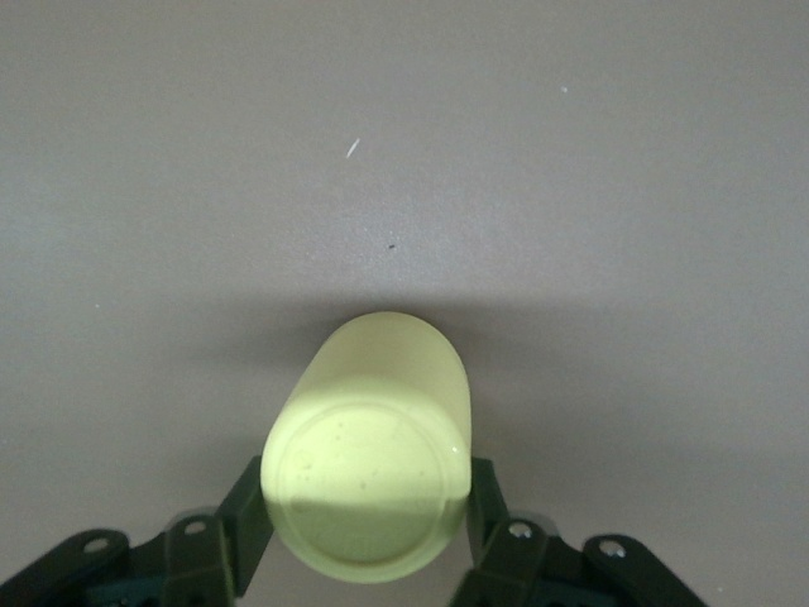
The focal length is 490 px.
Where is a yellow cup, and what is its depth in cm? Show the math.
Pixel: (367, 458)
Edges: (264, 447), (469, 447)
Size in pixels = 469 - 264 = 205 px
Physical size ≈ 5.6 cm
Distance = focal length * physical size / size in pixels = 490 * 5.6 / 205 = 13.4 cm
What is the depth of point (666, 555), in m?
0.211
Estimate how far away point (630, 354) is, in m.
0.207
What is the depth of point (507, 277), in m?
0.207
